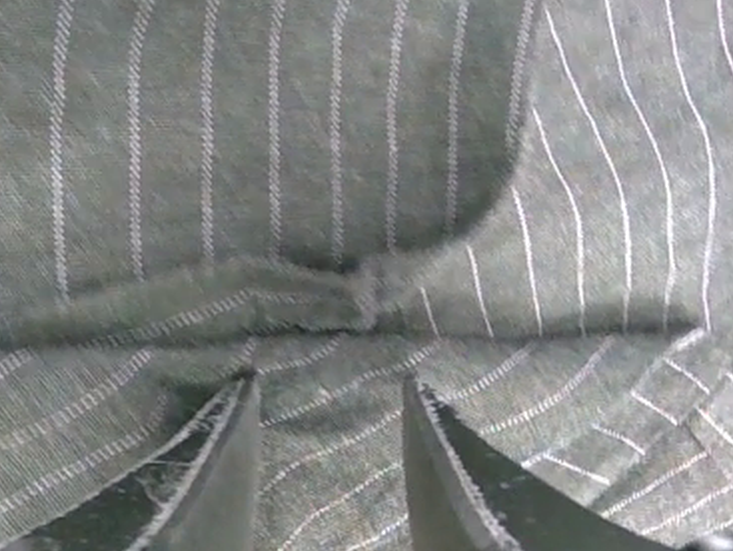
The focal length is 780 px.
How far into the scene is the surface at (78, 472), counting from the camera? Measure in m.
Approx. 0.135 m.
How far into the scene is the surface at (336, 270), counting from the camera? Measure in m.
Approx. 0.151 m.
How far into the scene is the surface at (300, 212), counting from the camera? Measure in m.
Approx. 0.145 m.
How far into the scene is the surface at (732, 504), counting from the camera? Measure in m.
Approx. 0.216 m.
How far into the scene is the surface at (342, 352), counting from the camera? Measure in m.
Approx. 0.155 m.
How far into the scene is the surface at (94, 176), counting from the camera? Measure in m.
Approx. 0.126 m.
